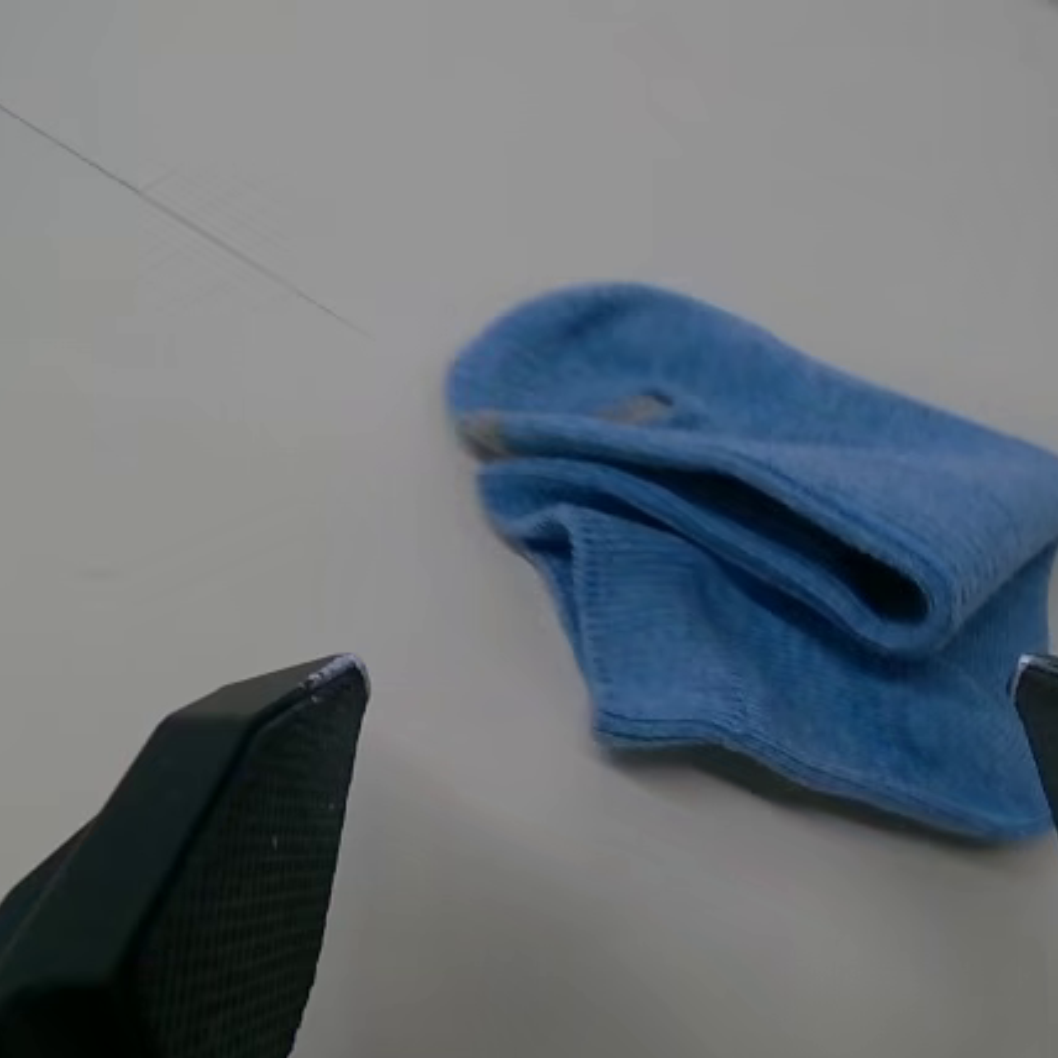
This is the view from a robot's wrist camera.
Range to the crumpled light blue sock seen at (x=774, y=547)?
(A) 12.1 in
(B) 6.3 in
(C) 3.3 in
B
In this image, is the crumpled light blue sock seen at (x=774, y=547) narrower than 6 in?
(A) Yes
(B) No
A
